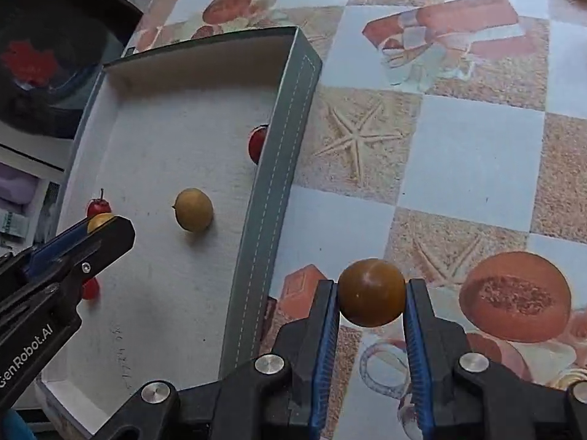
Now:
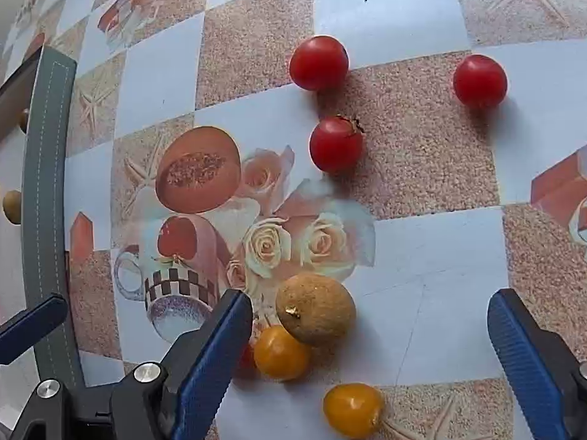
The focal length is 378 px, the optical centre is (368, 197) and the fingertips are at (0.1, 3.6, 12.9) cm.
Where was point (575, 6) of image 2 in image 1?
out of view
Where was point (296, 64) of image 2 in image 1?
out of view
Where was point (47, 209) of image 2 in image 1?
[266, 241]
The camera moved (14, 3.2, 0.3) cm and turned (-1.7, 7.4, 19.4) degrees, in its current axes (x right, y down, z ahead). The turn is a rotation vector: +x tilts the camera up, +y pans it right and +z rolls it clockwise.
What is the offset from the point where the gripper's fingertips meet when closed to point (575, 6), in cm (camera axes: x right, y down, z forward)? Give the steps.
Match in image 1: out of view, so can't triangulate
Depth ≈ 13.2 cm
Right of the camera ≈ 9.0 cm
Down from the camera ≈ -8.4 cm
From the fingertips = (right, down, depth) - fingertips = (9.0, -8.4, 13.2) - (0.1, 3.6, 12.9) = (8.9, -12.0, 0.3) cm
Between the fingers? no
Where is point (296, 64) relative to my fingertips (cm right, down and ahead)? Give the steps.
Match in image 1: out of view, so can't triangulate
Depth ≈ 14.0 cm
Right of the camera ≈ -2.8 cm
Down from the camera ≈ -5.2 cm
From the fingertips = (right, down, depth) - fingertips = (-2.8, -5.2, 14.0) - (0.1, 3.6, 12.9) = (-2.9, -8.8, 1.1) cm
Between the fingers? no
